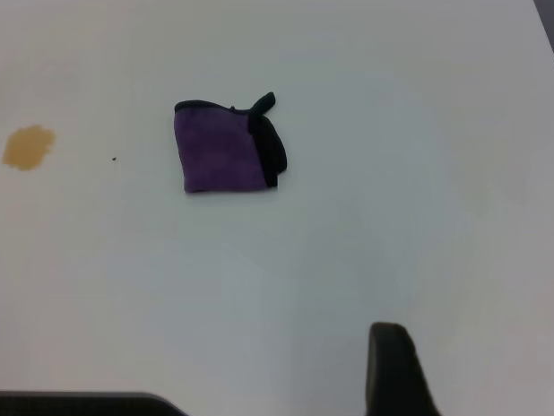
Pixel (455, 259) is at a depth of 51.9 centimeters.
From the look of it, pixel (97, 232) is 53.4 centimeters from the camera.
The distance from the camera to pixel (527, 218) is 54.3 centimeters.
The camera is separated from pixel (194, 161) by 56.4 centimeters.
